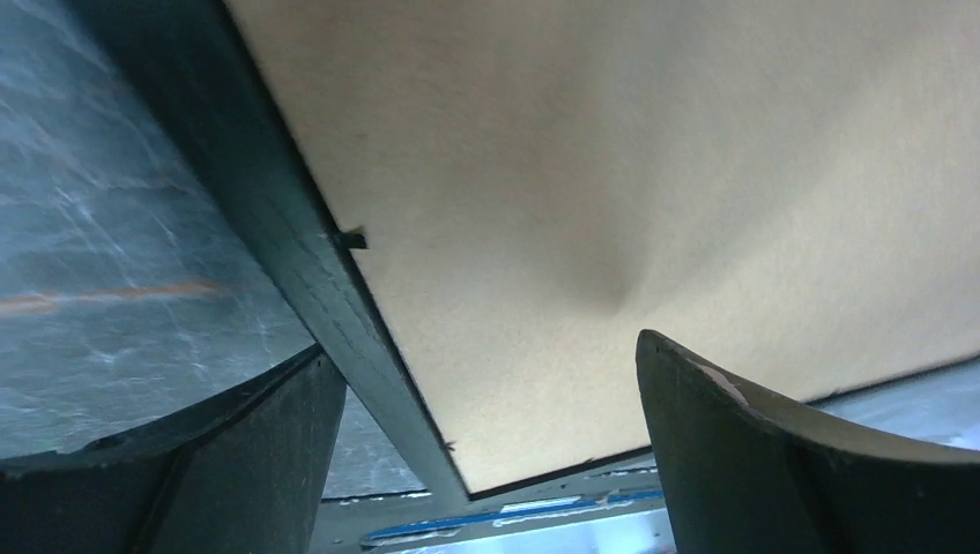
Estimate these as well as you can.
Looking down the gripper's axis, the fingertips are behind the brown backing board @ (685, 167) by 1.7 centimetres.
Horizontally, the brown backing board @ (685, 167) is offset from the gripper to the right.
